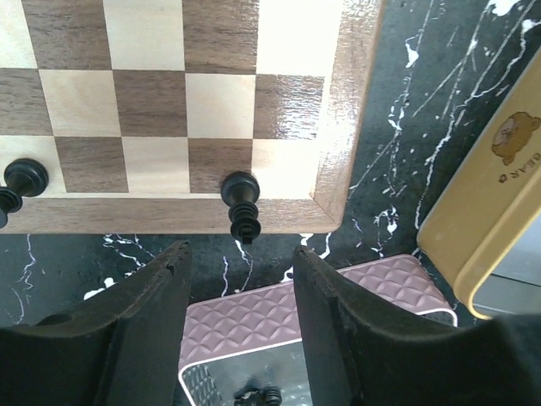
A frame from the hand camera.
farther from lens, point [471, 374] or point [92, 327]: point [92, 327]
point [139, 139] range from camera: 17.0 cm
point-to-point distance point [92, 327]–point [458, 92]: 21.0 cm
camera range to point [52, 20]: 14.0 cm
